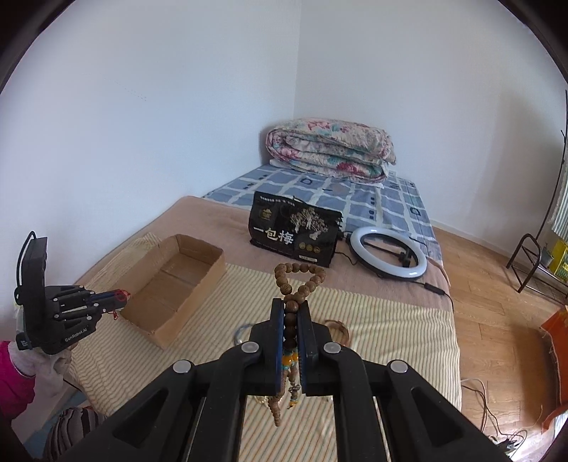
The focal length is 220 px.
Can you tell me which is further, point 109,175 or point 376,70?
point 376,70

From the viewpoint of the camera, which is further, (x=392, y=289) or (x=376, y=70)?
(x=376, y=70)

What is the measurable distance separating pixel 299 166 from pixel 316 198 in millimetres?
405

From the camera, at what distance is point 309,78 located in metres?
1.286

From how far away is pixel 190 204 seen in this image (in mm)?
774

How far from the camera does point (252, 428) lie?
0.807ft

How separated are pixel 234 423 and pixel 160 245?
54.2 cm

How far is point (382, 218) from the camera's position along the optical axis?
0.845m

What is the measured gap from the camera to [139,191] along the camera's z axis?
1.966ft

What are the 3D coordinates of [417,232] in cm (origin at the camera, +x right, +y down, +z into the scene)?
(54.4, -6.0, 78.3)

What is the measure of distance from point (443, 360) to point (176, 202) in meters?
0.986

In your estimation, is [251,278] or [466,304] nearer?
[251,278]

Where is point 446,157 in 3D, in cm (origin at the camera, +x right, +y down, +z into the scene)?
(120.5, -67.2, 120.4)

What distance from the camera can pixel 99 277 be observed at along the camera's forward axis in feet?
1.464

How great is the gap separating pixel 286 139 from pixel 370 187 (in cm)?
55.4

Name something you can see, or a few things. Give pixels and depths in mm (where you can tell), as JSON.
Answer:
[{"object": "brown wooden bead string", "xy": [300, 275]}, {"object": "ring light", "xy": [389, 256]}, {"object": "box", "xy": [178, 281], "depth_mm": 473}]

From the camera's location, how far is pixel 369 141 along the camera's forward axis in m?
0.990

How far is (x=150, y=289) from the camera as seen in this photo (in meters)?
0.441
